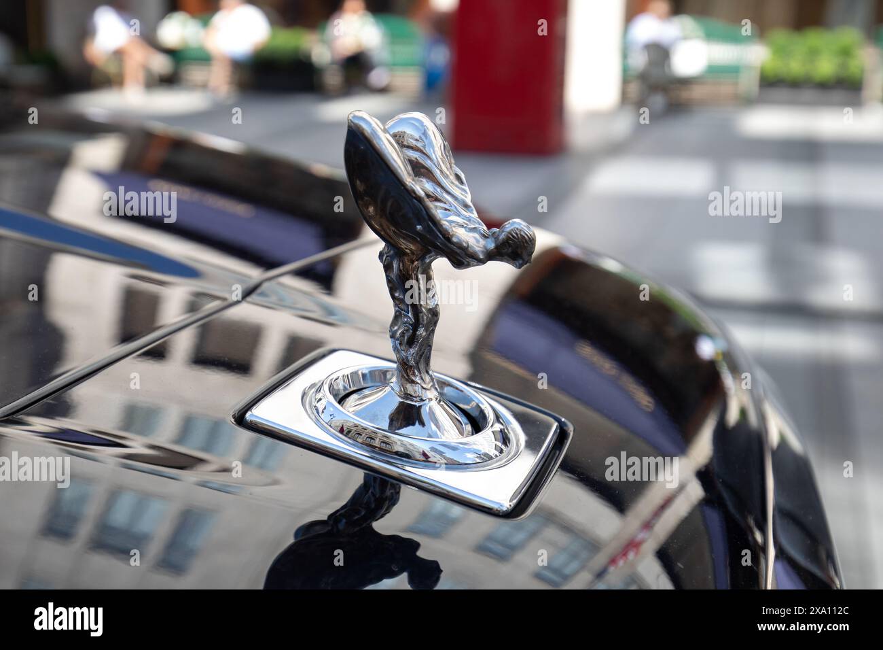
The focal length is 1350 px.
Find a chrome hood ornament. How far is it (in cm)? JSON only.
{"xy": [407, 390], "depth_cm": 38.9}
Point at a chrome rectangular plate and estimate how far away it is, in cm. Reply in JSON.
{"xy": [437, 480], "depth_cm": 36.4}
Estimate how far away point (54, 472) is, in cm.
34.9
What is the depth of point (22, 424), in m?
0.365
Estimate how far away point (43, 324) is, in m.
0.419
